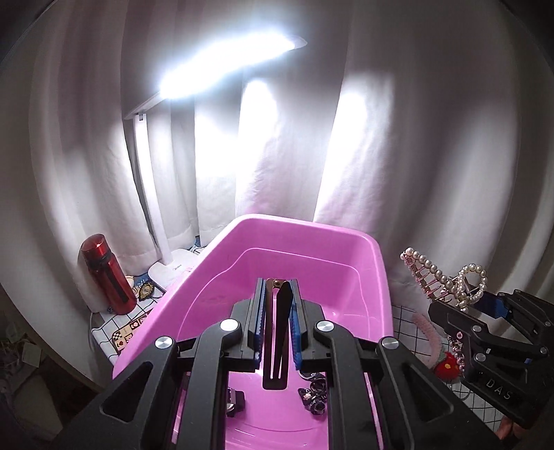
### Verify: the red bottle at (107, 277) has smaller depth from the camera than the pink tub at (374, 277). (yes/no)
no

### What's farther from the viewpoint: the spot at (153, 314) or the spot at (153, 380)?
the spot at (153, 314)

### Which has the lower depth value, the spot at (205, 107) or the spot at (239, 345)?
the spot at (239, 345)

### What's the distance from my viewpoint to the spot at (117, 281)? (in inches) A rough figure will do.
13 inches

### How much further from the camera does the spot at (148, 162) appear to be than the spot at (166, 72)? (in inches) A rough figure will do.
5 inches

